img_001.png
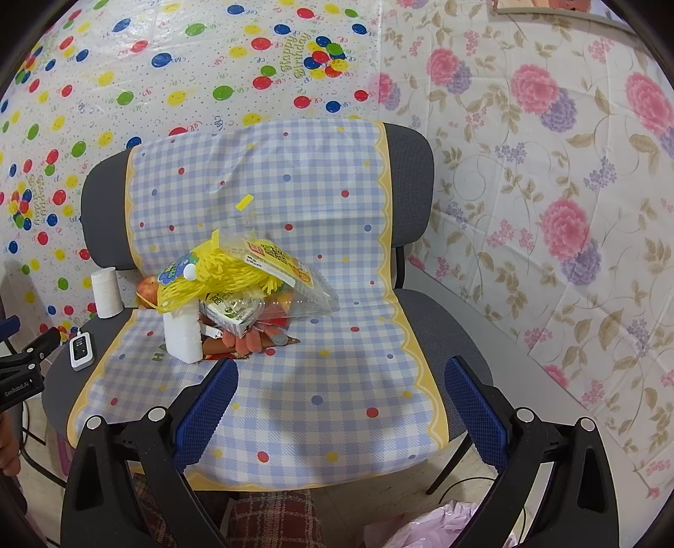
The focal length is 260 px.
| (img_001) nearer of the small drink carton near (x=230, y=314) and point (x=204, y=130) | small drink carton near (x=230, y=314) |
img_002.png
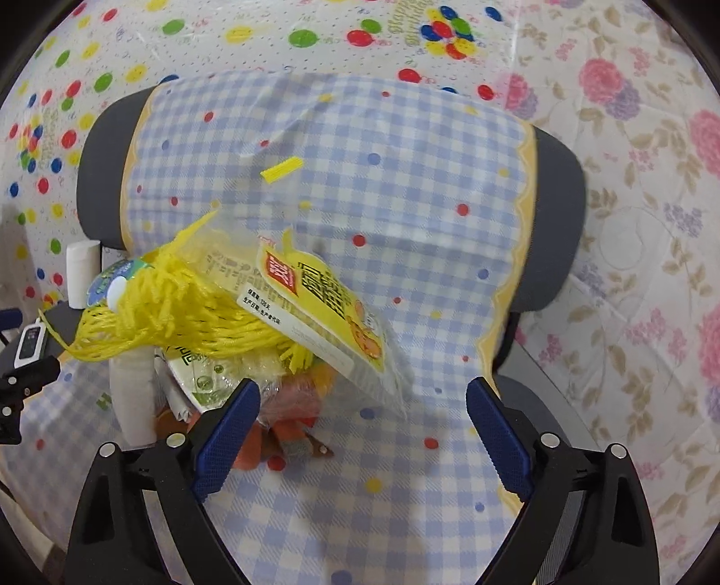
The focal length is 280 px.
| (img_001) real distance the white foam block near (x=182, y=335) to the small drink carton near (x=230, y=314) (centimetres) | 8.2 |
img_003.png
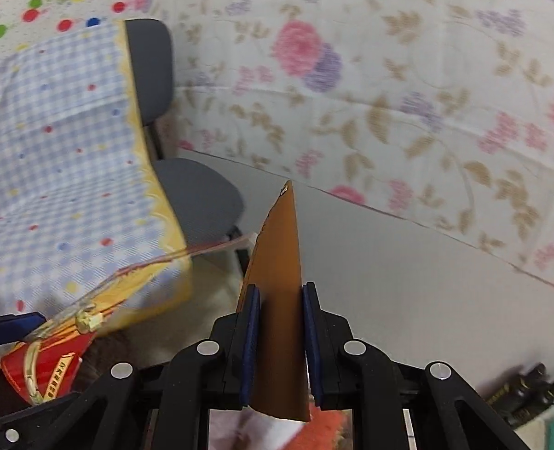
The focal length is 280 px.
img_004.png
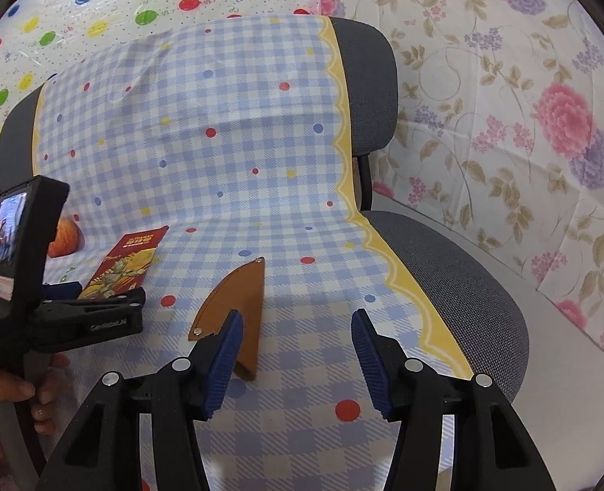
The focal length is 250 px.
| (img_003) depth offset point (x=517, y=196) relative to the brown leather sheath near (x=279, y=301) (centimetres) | 21.5 |
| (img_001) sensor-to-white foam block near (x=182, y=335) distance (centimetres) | 31.6 |
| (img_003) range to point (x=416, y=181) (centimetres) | 44.1 |
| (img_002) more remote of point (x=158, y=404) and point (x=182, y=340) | point (x=158, y=404) |
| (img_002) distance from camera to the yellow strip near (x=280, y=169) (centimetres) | 27.8 |
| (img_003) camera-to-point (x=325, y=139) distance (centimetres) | 51.7 |
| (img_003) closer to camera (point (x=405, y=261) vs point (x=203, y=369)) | point (x=203, y=369) |
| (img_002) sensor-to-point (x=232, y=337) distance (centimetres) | 13.8 |
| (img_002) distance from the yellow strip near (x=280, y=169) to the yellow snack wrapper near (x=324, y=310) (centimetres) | 20.6 |
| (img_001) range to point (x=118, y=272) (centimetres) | 55.9 |
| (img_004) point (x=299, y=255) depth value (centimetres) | 28.6 |
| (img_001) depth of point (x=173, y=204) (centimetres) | 41.8 |
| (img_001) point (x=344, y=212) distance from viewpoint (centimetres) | 49.9 |
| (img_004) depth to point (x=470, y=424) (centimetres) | 4.7 |
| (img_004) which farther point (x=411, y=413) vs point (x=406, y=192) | point (x=406, y=192) |
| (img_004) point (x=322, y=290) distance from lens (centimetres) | 23.2 |
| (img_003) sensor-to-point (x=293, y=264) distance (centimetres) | 13.3 |
